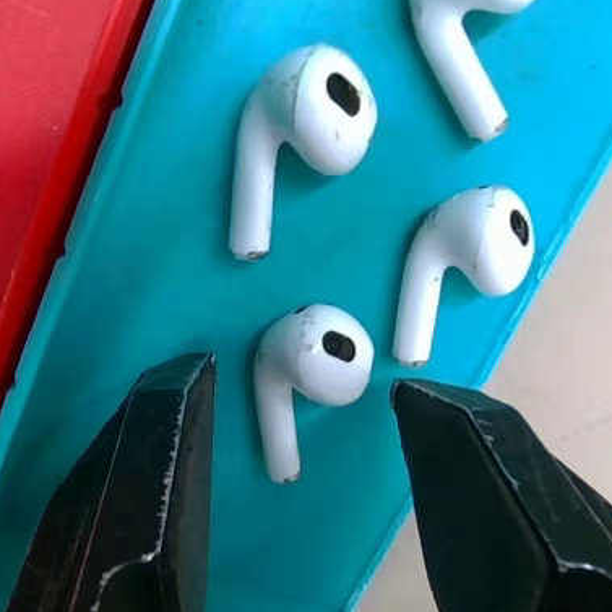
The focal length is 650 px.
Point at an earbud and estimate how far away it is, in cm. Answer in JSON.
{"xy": [315, 353], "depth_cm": 9.3}
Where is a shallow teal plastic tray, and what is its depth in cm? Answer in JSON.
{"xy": [150, 288], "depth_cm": 9.4}
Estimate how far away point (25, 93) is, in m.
0.085
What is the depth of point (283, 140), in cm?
8.9
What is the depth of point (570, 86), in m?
0.098
